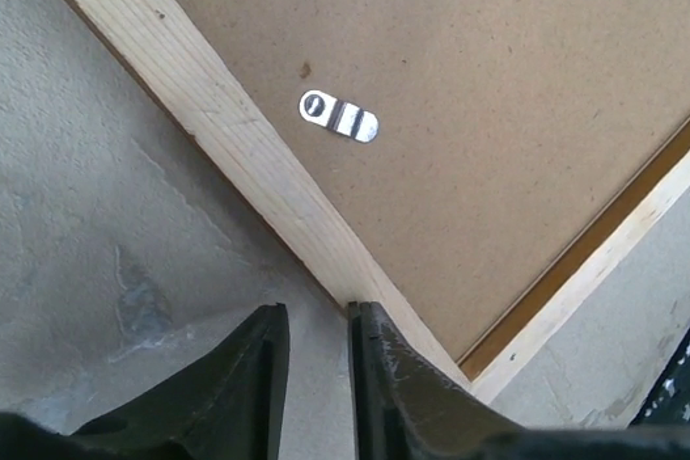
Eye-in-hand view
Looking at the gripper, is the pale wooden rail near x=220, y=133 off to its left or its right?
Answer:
left
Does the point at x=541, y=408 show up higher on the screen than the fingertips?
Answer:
no
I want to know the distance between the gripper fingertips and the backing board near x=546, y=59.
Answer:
0.103 m
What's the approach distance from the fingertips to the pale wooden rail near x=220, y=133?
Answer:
0.014 m
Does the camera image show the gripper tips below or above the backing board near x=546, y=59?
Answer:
below
